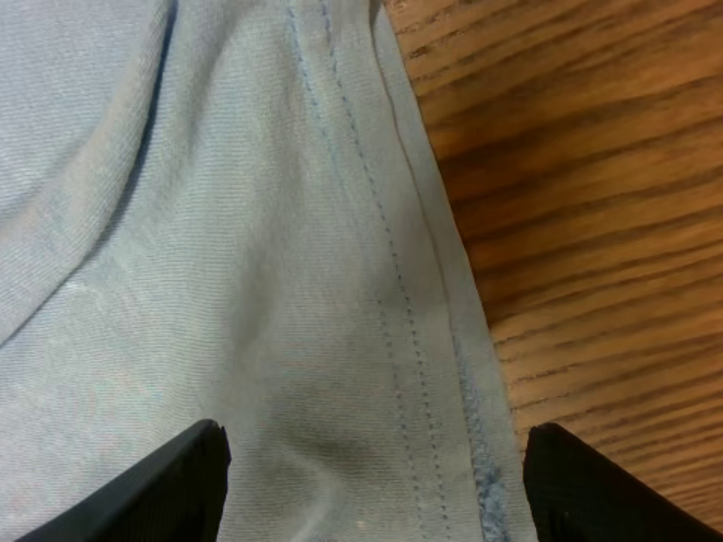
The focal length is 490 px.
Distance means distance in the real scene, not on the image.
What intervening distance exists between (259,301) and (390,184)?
4.3cm

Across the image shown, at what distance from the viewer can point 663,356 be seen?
117 millimetres

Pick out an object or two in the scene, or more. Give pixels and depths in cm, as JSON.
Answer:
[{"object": "stitched hem", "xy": [413, 333], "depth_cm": 12.1}]

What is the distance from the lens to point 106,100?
108 mm

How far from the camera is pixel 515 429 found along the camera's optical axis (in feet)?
0.417

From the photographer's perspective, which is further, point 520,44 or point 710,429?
point 710,429

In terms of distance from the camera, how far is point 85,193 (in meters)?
0.116

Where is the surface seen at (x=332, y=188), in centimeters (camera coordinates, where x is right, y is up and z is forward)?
(-0.7, 1.9, 11.1)

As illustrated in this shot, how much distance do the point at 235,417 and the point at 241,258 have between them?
0.045 m

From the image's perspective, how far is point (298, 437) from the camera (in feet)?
0.436

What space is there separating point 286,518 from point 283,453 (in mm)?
23

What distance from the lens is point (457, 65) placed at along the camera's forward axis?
100 millimetres

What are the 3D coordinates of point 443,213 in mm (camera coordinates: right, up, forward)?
(19, 13, 110)

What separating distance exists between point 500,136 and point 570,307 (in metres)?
0.044

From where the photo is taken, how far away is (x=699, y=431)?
123 mm

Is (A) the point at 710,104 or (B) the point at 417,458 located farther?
(B) the point at 417,458

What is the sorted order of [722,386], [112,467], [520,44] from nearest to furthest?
[520,44] → [722,386] → [112,467]

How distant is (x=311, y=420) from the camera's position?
131mm
